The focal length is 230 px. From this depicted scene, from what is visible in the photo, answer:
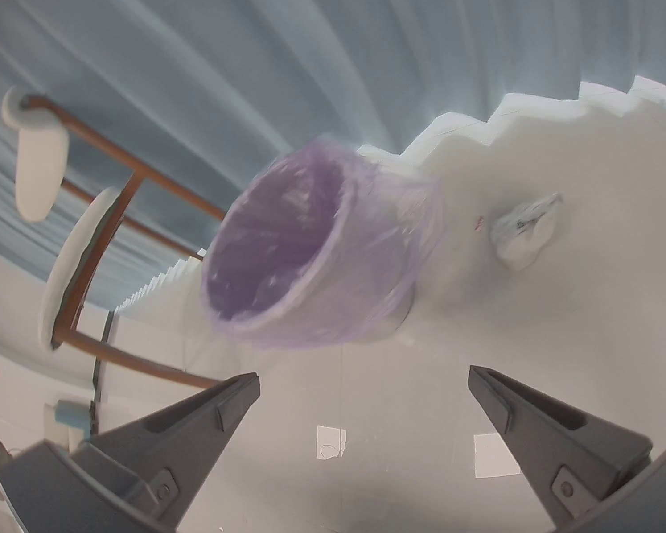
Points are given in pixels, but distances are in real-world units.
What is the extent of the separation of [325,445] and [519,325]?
0.381 metres

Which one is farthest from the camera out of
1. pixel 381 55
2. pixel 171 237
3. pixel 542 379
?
pixel 171 237

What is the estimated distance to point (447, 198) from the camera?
0.405 metres

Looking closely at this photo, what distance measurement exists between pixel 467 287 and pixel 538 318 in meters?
0.118

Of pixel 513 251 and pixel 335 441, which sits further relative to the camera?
pixel 335 441

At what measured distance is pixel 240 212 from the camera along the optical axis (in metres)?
0.339

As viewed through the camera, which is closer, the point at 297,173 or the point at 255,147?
the point at 297,173

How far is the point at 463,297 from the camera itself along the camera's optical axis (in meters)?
0.324

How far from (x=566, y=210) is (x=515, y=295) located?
7.10 inches

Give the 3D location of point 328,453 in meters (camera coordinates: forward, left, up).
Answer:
(0.345, 0.017, -0.331)

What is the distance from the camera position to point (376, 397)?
1.134 feet

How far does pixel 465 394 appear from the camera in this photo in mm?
270

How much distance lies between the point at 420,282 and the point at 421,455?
0.276 meters

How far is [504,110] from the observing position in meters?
0.397

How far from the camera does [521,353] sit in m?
0.244

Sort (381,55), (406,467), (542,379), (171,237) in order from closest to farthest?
(542,379), (406,467), (381,55), (171,237)

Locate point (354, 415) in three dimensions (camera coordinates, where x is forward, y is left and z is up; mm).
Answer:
(354, -30, -253)

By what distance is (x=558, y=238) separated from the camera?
256mm

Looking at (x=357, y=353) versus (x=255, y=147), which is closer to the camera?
(x=357, y=353)

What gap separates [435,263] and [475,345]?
14.9 centimetres

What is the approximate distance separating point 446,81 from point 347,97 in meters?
0.220

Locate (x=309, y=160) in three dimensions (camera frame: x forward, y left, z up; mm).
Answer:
(270, 32, 129)

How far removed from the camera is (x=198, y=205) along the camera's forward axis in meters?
0.555
